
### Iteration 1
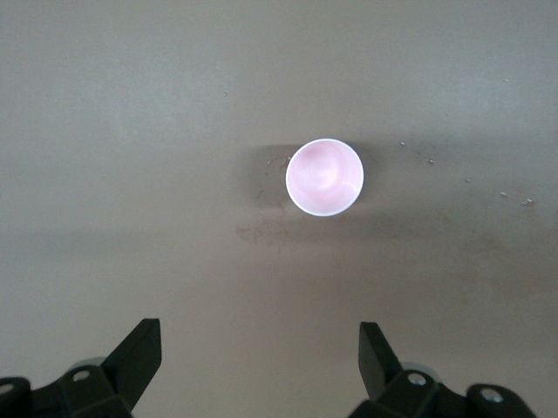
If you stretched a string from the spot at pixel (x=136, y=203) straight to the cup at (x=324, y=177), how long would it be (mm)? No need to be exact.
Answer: 234

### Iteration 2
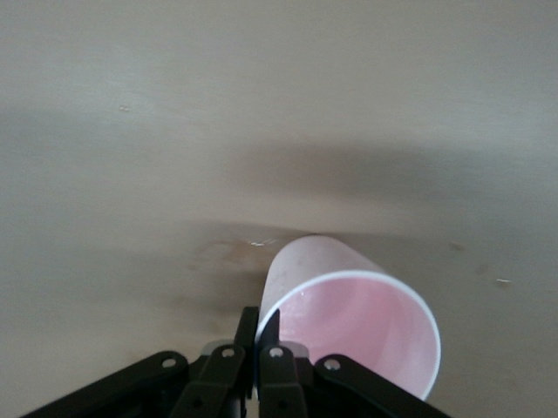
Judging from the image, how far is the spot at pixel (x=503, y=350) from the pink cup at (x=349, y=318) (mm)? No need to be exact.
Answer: 121

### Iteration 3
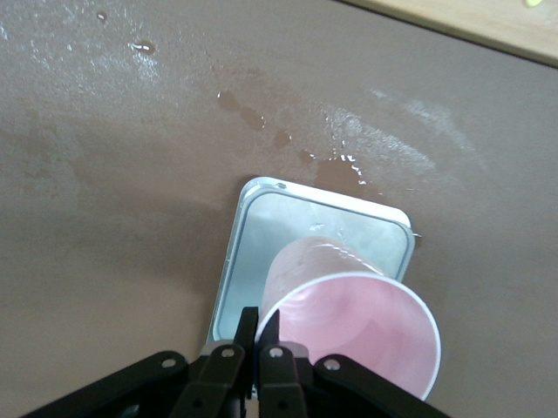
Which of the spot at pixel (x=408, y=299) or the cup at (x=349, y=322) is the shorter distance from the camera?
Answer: spot at pixel (x=408, y=299)
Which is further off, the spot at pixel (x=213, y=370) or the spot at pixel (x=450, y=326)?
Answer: spot at pixel (x=450, y=326)

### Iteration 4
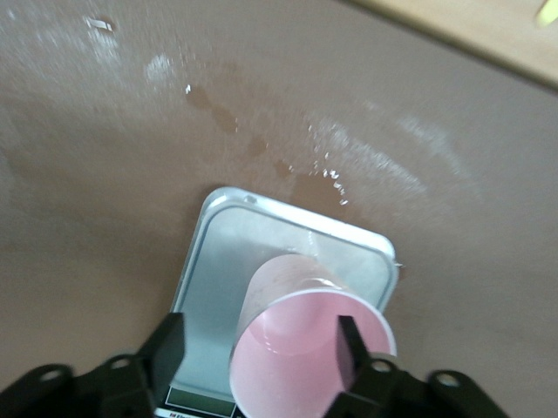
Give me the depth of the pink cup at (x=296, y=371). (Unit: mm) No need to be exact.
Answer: 197
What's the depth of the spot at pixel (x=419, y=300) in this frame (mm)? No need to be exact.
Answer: 285
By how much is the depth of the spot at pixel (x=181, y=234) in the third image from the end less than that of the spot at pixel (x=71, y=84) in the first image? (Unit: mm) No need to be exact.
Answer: 172
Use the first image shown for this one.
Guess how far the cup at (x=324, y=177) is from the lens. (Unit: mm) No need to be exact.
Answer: 385

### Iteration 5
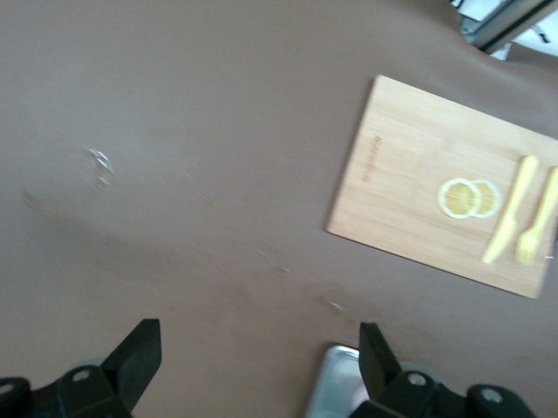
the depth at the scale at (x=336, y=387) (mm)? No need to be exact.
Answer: 453
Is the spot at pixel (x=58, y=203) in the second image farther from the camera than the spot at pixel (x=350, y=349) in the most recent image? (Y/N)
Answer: N

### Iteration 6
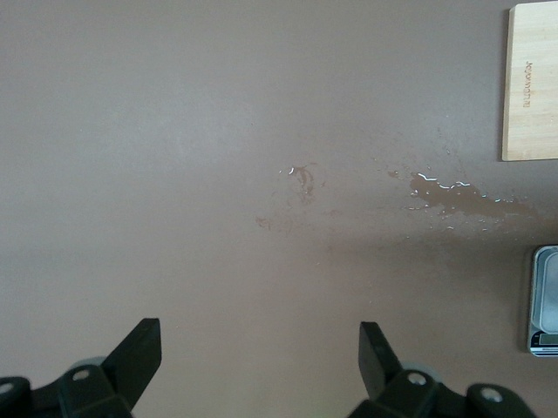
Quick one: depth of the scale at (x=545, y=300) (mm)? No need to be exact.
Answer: 563
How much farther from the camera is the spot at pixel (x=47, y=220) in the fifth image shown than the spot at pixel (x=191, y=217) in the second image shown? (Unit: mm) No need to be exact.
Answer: 260
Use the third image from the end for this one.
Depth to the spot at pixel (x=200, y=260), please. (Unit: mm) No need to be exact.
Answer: 221
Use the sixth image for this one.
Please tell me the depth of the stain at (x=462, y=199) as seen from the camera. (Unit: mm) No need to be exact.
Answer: 580
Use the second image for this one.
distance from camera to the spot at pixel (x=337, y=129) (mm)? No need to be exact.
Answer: 198
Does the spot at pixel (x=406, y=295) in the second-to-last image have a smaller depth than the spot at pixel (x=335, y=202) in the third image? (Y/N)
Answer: N
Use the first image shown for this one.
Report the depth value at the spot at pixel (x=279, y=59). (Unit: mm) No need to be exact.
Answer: 382
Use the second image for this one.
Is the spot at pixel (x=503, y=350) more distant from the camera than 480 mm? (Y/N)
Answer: N
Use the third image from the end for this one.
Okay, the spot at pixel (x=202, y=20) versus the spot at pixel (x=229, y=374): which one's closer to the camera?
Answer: spot at pixel (x=229, y=374)
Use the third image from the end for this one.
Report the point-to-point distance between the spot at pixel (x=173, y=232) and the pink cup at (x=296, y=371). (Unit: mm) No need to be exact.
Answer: 132
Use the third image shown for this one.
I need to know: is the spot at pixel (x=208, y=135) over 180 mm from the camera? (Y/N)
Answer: Y
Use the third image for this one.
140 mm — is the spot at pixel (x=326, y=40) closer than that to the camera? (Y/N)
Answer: N
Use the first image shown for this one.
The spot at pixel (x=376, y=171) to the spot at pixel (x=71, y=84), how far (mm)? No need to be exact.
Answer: 371
